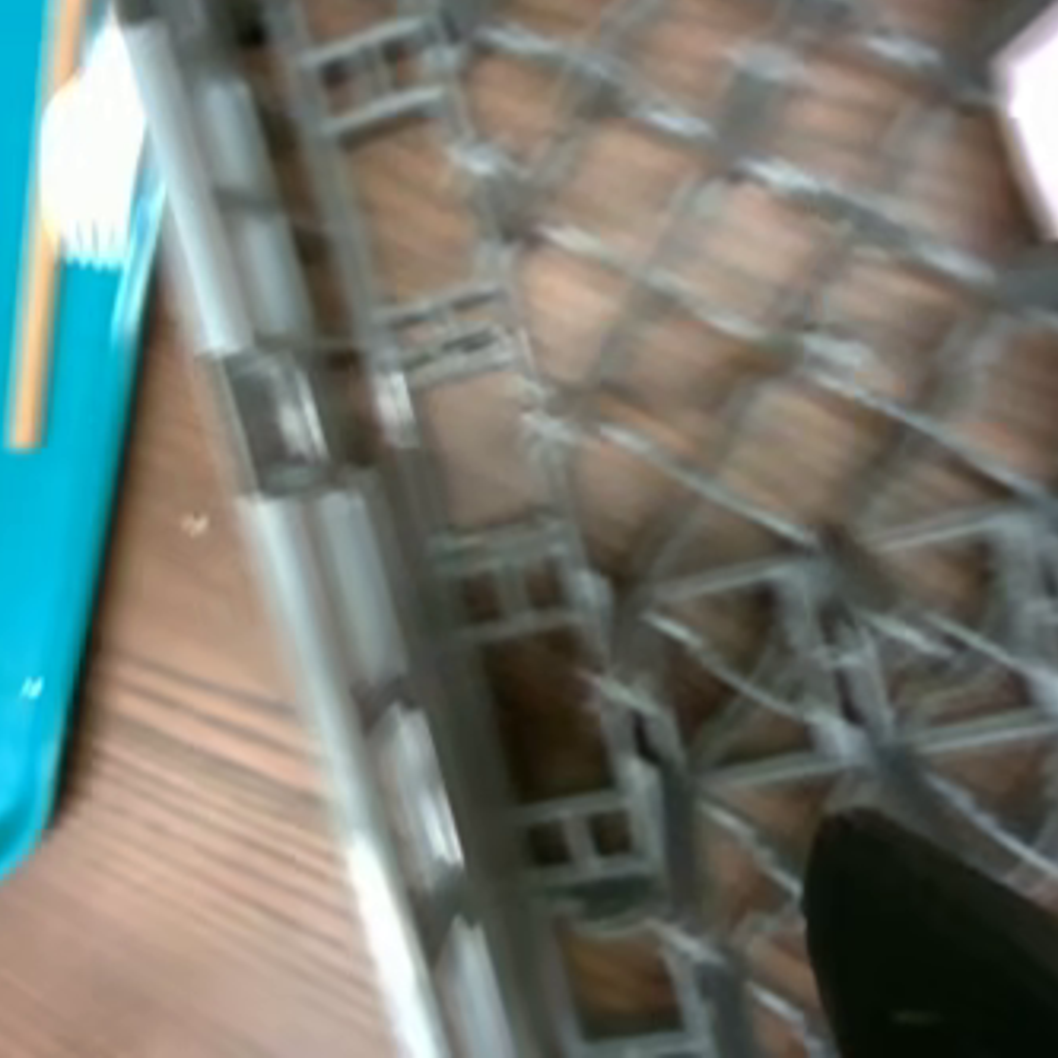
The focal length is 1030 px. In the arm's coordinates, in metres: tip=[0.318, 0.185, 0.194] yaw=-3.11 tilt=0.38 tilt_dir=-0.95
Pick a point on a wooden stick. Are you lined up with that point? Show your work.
Wooden stick: at (39, 262)
Where the gripper would land: (546, 525)
Gap right in the picture ≈ -0.158 m
Gap up in the picture ≈ 0.076 m
Picture right, in the arm's axes = (cos(yaw), sin(yaw)) = (cos(-3.11), sin(-3.11)) = (-1.000, -0.032)
Picture up, in the arm's axes = (-sin(yaw), cos(yaw)) = (0.032, -1.000)
Move = gap right × picture right + gap up × picture up = -0.158 × (-1.000, -0.032) + 0.076 × (0.032, -1.000) = (0.160, -0.071) m
New position = tip + move = (0.318, 0.185) + (0.160, -0.071) = (0.478, 0.114) m
Distance to move = √(0.160² + (-0.071)²) = 0.175 m
Lined up (within 0.02 m)? 0.175 ≥ 0.02, so no
